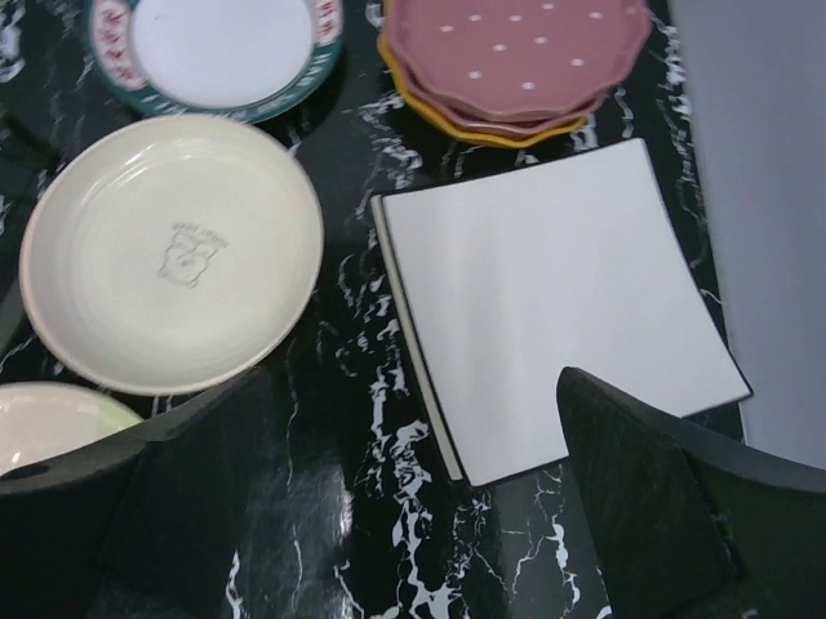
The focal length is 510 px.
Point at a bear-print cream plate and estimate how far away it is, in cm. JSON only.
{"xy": [171, 254], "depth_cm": 36.1}
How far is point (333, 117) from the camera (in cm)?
41.4
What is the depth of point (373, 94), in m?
0.422
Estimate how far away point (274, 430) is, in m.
0.353
